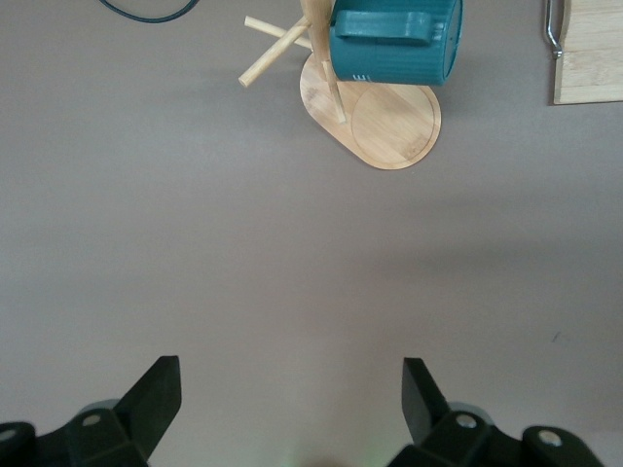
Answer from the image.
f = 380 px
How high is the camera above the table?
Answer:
58.2 cm
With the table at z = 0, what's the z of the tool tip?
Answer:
43.4 cm
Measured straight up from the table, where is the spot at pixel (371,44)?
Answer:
25.6 cm
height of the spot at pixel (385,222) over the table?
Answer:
0.0 cm
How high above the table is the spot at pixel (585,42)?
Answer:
1.6 cm
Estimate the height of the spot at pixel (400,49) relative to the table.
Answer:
25.9 cm
